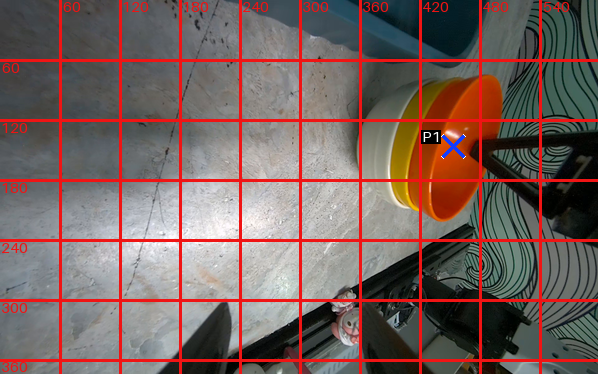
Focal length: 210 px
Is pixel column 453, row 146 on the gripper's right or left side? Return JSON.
{"answer": "right"}
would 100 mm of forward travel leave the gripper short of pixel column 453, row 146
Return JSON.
{"answer": true}
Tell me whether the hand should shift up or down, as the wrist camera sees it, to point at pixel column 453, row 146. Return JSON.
{"answer": "up"}
